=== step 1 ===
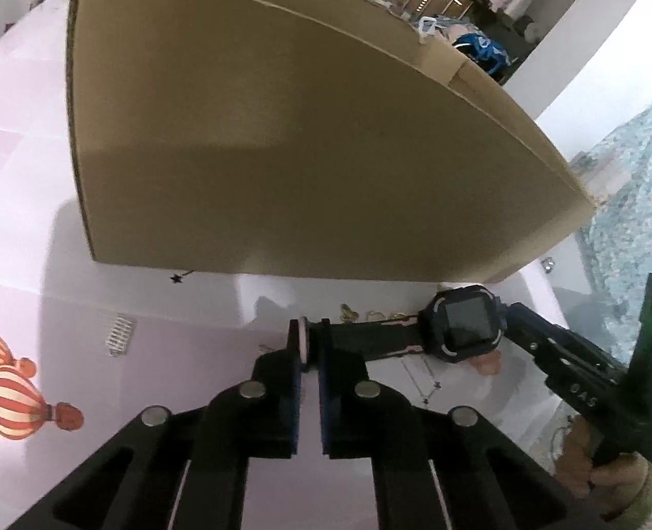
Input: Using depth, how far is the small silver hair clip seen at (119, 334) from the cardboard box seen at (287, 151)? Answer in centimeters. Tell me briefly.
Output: Close to 8.3 centimeters.
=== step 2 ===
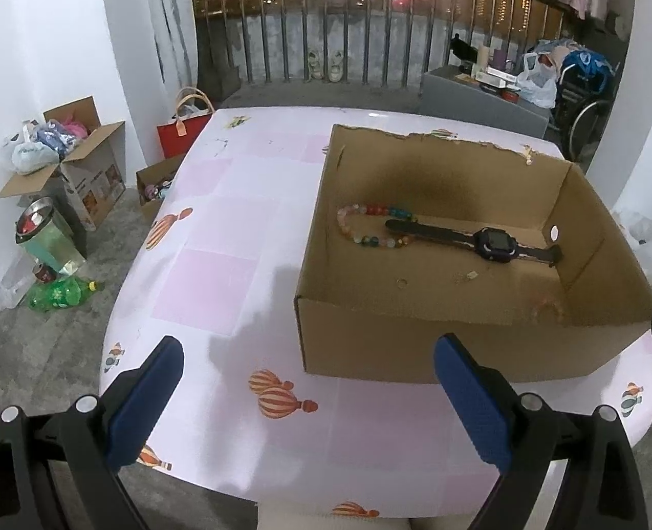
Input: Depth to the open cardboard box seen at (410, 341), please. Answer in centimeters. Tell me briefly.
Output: Somewhere near 18.4 centimeters.
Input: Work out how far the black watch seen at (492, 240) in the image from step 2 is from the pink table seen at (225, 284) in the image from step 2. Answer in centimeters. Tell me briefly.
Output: About 30.2 centimeters apart.
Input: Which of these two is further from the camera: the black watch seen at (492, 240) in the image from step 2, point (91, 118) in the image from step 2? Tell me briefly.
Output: I think point (91, 118) in the image from step 2.
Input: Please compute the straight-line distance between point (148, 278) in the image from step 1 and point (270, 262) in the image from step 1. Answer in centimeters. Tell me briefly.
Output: My estimate is 5.0 centimeters.
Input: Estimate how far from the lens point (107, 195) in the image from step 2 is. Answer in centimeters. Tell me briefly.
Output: It's 108.7 centimeters away.
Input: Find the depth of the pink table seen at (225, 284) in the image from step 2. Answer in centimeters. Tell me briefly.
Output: About 31.1 centimeters from the camera.
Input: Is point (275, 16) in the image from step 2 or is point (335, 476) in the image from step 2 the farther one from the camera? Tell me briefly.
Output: Point (275, 16) in the image from step 2 is the more distant one.
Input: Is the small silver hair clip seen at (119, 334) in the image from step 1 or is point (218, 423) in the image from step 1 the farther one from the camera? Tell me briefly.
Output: the small silver hair clip seen at (119, 334) in the image from step 1
